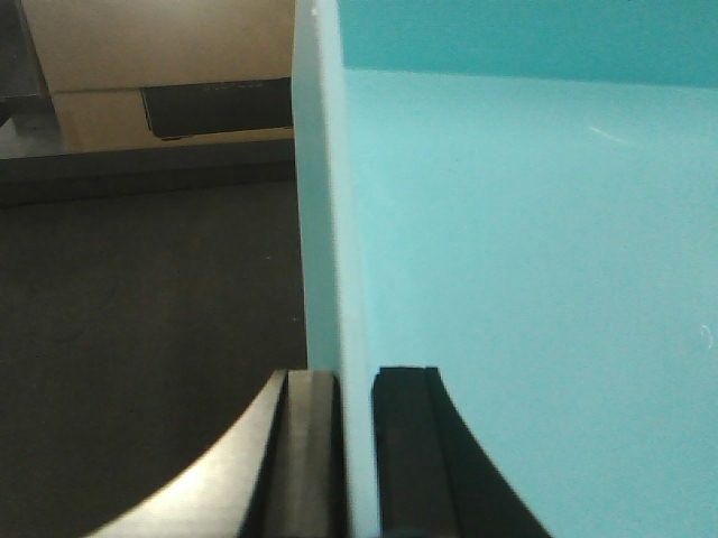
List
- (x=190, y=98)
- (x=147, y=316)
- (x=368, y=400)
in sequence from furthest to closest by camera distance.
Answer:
(x=190, y=98), (x=147, y=316), (x=368, y=400)

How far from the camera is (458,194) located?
0.715ft

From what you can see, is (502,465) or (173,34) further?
(173,34)

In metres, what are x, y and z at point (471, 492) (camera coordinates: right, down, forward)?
(0.017, 0.034, 0.077)

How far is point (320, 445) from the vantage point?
9.2 cm

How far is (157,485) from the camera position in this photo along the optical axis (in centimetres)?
51.5

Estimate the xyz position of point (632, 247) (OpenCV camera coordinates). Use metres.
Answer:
(0.112, 0.001, 0.221)

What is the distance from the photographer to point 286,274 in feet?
2.43

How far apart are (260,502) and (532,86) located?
222 mm

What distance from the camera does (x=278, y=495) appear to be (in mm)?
81

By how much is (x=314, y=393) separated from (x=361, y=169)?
140 millimetres

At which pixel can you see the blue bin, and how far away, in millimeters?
(527, 246), 209 millimeters

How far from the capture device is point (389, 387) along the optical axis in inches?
3.94

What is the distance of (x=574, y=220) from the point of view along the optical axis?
217mm

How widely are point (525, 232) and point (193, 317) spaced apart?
0.54m

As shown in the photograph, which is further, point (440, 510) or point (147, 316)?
point (147, 316)

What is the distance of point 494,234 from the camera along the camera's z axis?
21.0 cm

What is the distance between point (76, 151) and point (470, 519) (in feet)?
3.10
